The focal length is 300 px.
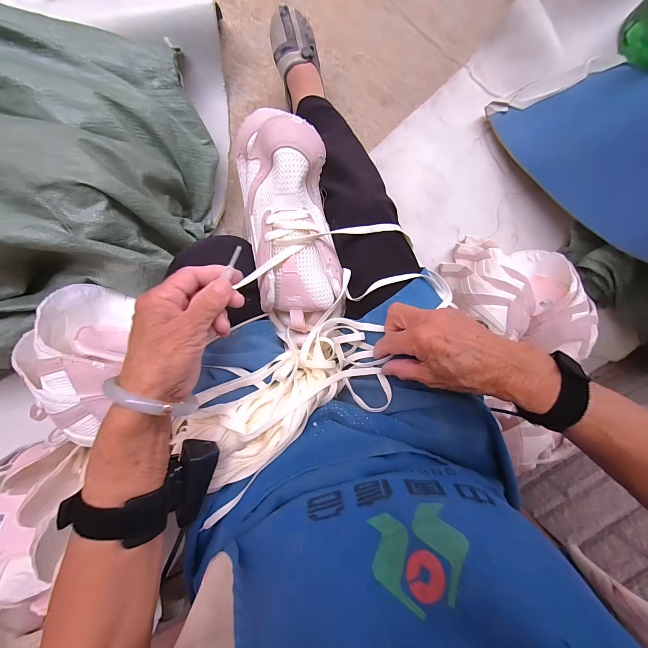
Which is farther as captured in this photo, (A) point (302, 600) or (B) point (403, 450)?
(B) point (403, 450)

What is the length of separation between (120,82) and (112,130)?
0.288 ft

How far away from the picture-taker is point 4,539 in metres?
0.446

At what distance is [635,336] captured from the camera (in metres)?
0.727

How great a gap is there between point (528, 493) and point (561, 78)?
90.6cm

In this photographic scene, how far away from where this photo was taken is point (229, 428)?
0.298 meters

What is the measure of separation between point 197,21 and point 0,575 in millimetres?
963

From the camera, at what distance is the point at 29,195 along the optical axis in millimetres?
386

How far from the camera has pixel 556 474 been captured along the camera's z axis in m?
0.591

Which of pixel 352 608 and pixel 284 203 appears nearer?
pixel 352 608

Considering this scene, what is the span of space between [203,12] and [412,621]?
880mm

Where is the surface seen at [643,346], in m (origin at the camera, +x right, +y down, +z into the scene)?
(0.768, 0.054, 0.722)

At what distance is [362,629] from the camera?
17.6 cm

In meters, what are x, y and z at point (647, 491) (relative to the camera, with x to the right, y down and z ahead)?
(0.243, 0.126, 0.226)

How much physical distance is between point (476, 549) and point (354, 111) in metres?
0.807

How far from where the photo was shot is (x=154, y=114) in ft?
1.579

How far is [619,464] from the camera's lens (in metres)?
0.229

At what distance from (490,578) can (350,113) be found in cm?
81.6

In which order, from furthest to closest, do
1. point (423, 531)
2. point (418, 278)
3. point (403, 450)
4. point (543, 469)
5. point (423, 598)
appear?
point (543, 469) → point (418, 278) → point (403, 450) → point (423, 531) → point (423, 598)

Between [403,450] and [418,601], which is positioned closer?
[418,601]

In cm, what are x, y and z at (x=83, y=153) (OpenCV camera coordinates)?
(-31.1, -22.1, 39.0)

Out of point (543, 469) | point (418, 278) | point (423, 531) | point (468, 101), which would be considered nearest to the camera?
point (423, 531)

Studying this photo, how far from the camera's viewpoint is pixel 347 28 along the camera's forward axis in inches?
26.62
